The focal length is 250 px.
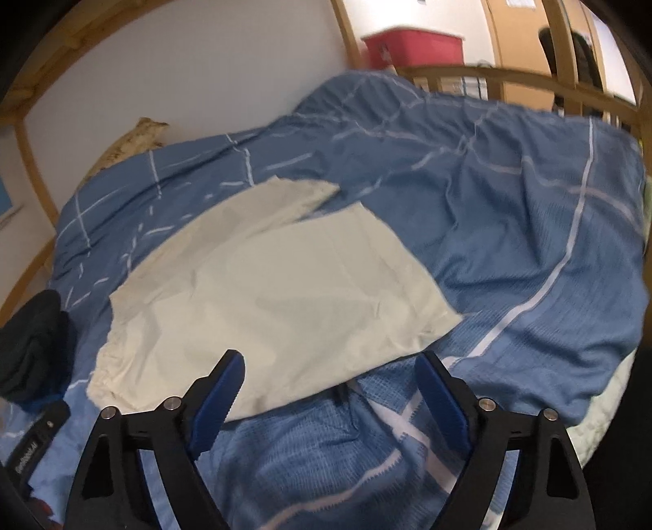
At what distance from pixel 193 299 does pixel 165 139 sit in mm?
1106

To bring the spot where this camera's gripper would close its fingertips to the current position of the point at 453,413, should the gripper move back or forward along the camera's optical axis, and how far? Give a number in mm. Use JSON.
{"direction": "back", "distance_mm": 62}

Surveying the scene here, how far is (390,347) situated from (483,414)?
7.7 centimetres

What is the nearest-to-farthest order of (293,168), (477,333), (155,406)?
(477,333) < (155,406) < (293,168)

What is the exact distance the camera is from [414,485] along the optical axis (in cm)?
8.1

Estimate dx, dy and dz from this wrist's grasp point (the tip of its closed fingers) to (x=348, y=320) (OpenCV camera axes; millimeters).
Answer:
(11, -10, 38)

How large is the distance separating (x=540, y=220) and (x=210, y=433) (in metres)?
0.246

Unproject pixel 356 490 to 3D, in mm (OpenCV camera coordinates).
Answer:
(14, 104, 92)

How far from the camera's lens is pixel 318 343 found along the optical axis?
163 mm

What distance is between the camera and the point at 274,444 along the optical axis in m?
0.119

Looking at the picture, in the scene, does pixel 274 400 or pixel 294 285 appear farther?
pixel 294 285

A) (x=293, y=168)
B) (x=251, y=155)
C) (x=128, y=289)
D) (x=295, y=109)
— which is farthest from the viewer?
(x=295, y=109)

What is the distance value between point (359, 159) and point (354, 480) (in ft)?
1.492

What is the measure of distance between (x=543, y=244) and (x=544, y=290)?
0.035m

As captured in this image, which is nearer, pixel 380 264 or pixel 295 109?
pixel 380 264

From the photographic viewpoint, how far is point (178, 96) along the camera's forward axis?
2.512 feet

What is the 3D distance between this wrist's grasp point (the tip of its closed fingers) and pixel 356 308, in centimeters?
4.9

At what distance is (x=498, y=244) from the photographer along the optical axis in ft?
0.570

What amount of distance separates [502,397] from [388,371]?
0.210ft

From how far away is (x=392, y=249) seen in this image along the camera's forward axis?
0.702 ft

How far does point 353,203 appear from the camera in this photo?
0.288 m

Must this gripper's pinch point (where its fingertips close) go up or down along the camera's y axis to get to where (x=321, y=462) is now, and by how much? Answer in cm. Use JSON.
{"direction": "down", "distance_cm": 5.9}

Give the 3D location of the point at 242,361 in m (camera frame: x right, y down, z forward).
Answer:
(-0.040, 0.037, 0.106)

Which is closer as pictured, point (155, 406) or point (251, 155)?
point (155, 406)

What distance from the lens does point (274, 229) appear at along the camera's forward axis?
280 millimetres

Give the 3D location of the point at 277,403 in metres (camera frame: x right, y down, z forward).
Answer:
(-0.031, 0.072, 0.133)

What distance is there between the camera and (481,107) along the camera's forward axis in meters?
0.444
